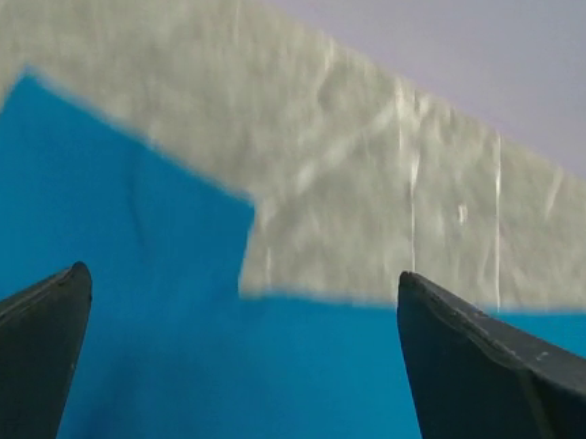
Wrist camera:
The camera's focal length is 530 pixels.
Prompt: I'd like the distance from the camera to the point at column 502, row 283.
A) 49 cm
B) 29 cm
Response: A) 49 cm

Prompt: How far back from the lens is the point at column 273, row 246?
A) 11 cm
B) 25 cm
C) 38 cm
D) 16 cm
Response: C) 38 cm

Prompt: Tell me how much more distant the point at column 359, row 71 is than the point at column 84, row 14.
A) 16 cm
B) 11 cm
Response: B) 11 cm

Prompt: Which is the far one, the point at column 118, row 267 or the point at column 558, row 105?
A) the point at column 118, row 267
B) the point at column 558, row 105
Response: B) the point at column 558, row 105

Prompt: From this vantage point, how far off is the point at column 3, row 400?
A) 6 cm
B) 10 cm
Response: B) 10 cm

